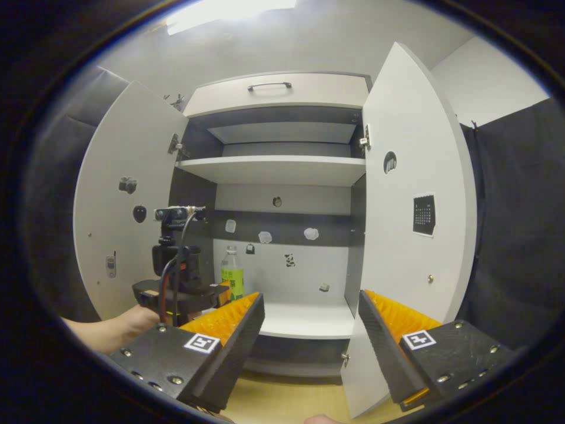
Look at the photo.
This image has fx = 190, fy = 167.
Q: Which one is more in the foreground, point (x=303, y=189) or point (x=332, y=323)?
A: Point (x=332, y=323) is nearer.
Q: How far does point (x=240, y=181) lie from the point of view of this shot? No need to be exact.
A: The camera is 64 cm from point (x=240, y=181).
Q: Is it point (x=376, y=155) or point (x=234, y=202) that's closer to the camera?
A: Point (x=376, y=155) sits closer.
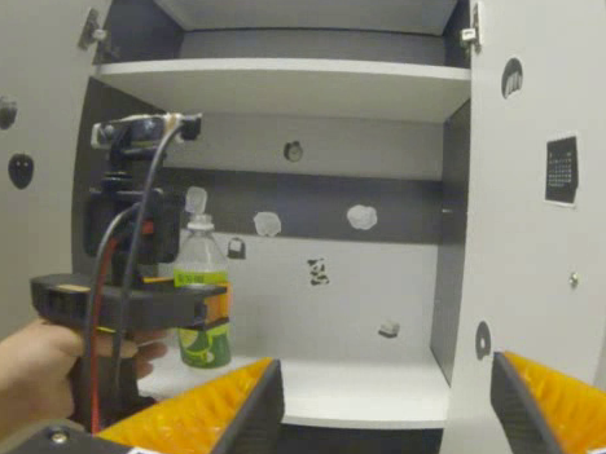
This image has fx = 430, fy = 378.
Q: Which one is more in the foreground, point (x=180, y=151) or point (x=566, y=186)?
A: Point (x=566, y=186) is nearer.
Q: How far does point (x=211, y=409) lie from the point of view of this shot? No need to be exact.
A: The camera is 12 cm from point (x=211, y=409).
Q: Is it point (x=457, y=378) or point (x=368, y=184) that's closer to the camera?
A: Point (x=457, y=378) sits closer.
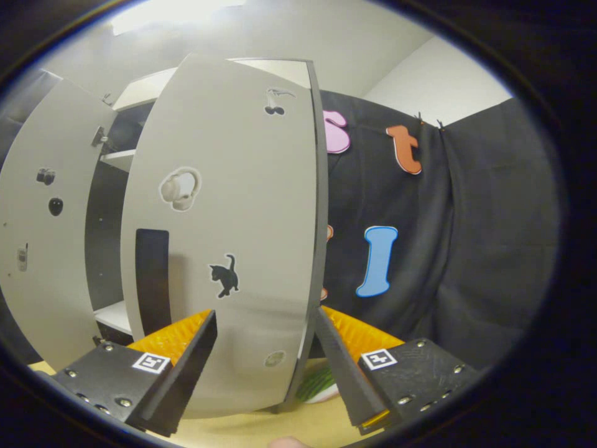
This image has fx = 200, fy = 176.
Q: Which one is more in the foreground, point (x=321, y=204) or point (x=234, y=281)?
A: Point (x=234, y=281) is nearer.
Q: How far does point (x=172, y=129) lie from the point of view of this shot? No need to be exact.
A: The camera is 18 cm from point (x=172, y=129).
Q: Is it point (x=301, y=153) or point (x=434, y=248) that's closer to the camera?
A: Point (x=301, y=153) sits closer.
